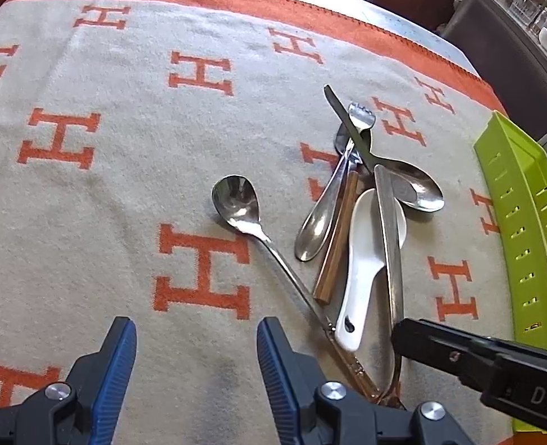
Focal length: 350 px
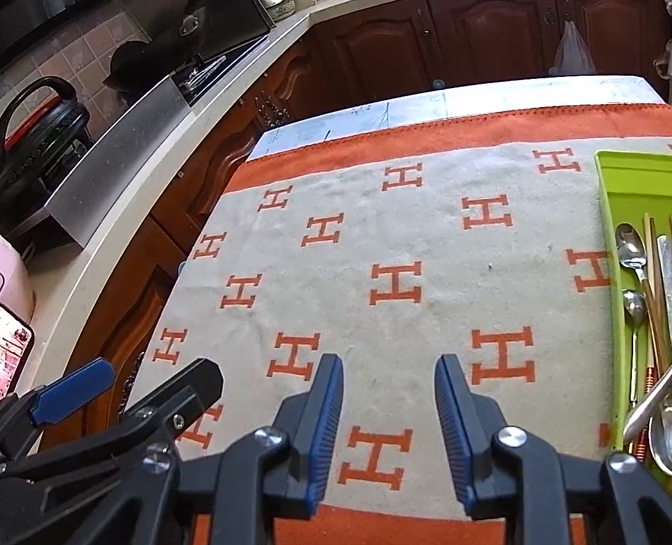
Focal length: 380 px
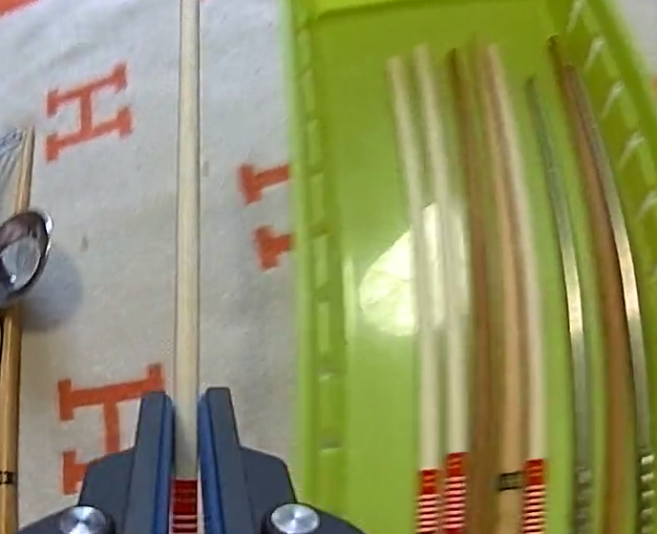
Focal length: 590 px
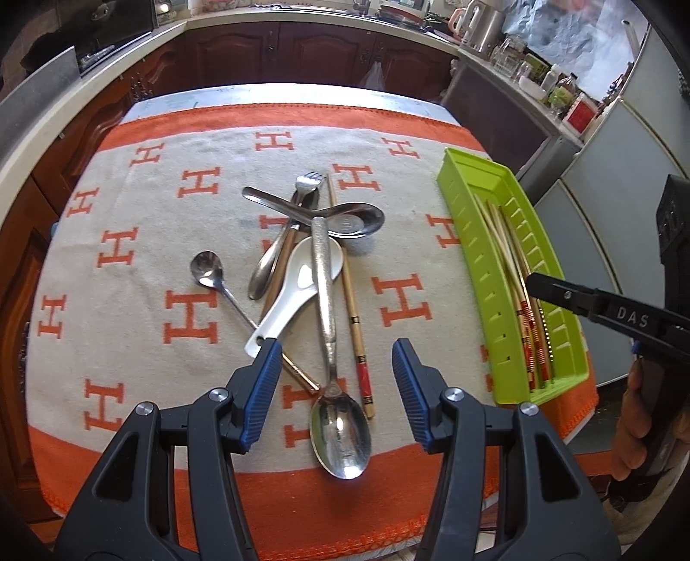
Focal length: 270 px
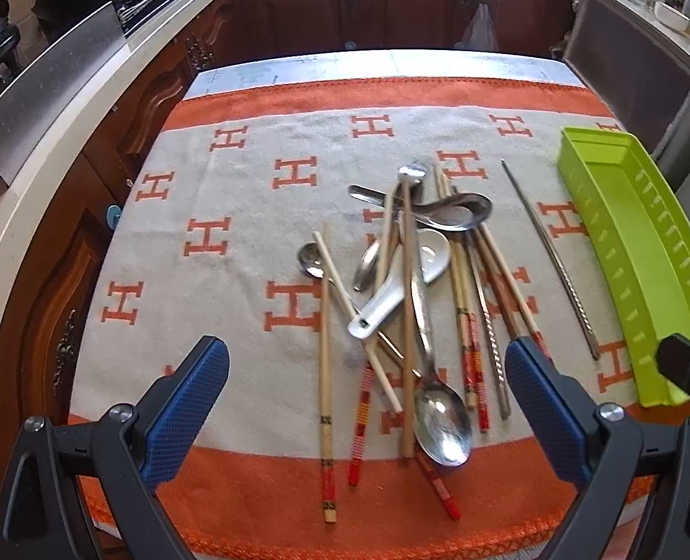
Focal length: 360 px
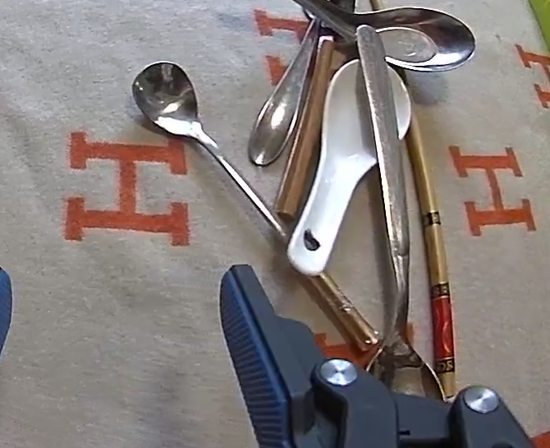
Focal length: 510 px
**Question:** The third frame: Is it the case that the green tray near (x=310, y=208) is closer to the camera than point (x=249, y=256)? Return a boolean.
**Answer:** true

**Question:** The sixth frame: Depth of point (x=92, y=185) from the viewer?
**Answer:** 18.0 cm

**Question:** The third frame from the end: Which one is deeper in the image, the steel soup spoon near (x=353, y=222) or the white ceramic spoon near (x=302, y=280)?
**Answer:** the steel soup spoon

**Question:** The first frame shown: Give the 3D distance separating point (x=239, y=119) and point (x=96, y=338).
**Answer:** 15.8 cm

